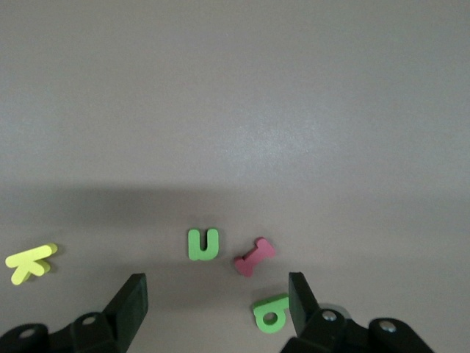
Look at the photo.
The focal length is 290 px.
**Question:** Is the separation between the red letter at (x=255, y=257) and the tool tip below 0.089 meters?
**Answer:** yep

